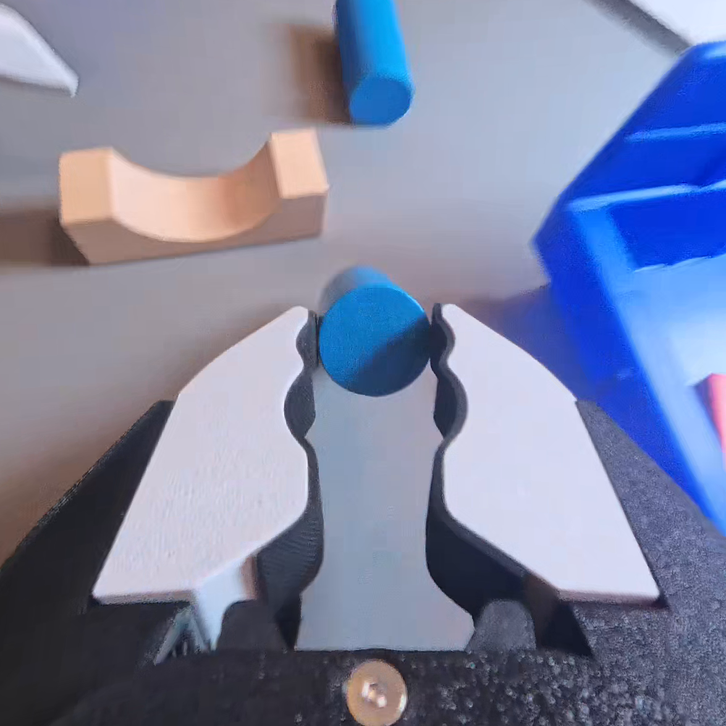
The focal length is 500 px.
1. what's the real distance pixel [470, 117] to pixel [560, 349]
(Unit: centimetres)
roughly 13 cm
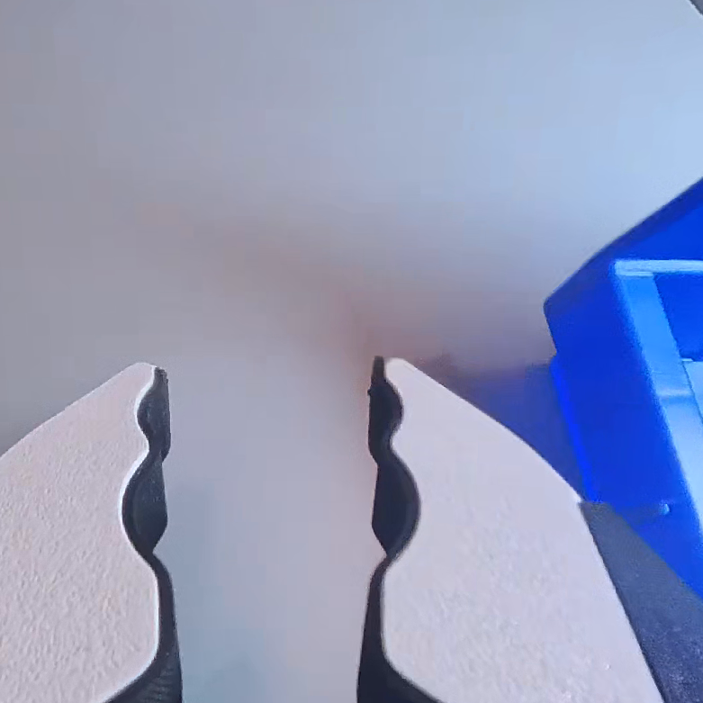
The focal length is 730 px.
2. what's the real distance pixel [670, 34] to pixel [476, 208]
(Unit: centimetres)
roughly 15 cm
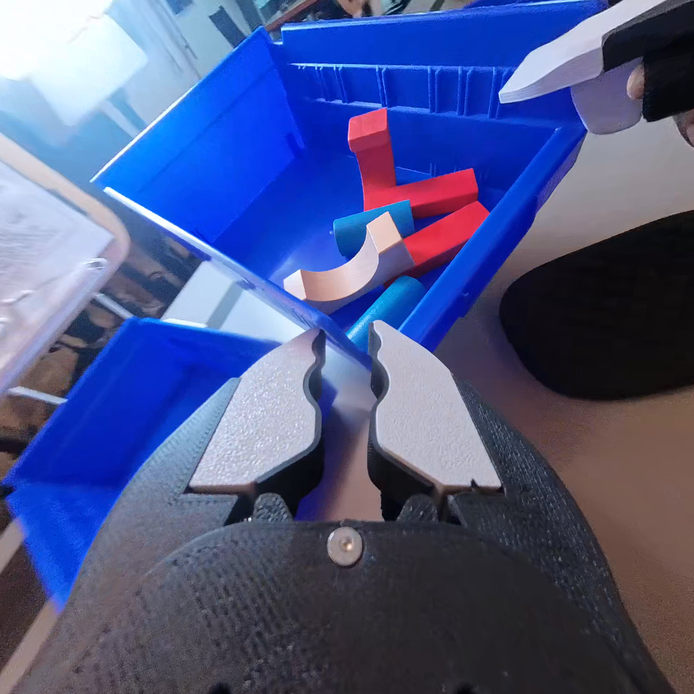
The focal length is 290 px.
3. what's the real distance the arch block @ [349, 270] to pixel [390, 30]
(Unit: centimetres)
roughly 17 cm
